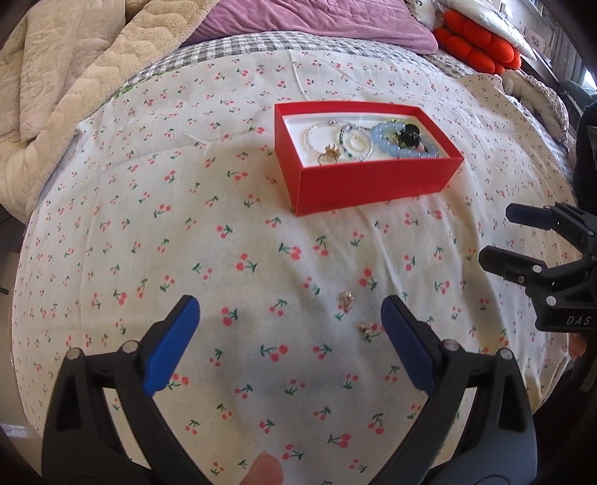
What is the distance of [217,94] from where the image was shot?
0.901 ft

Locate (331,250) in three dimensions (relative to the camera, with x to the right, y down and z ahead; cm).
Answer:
(3.4, 1.2, 17.9)

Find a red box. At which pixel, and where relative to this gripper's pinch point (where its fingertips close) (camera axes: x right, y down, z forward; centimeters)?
(373, 183), offset (7.0, -7.8, 4.7)

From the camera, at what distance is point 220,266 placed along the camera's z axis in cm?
16.5

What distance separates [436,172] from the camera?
0.598ft

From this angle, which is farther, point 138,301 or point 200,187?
point 200,187

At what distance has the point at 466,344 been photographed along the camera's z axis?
138mm

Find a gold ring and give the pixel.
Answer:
(328, 157)

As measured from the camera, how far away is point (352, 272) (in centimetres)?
17.1

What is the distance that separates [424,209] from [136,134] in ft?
1.184

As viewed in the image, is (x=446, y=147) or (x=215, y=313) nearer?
(x=215, y=313)

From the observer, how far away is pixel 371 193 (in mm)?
190

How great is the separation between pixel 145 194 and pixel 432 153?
0.296 meters

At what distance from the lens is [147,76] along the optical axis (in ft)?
0.920

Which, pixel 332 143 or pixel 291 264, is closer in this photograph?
pixel 291 264

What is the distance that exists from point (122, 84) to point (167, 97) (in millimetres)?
156

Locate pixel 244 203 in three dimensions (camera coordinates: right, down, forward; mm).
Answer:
(-37, -27, 189)

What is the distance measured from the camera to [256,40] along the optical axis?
325 mm

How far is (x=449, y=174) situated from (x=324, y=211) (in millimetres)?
144

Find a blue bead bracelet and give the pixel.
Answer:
[396, 144]
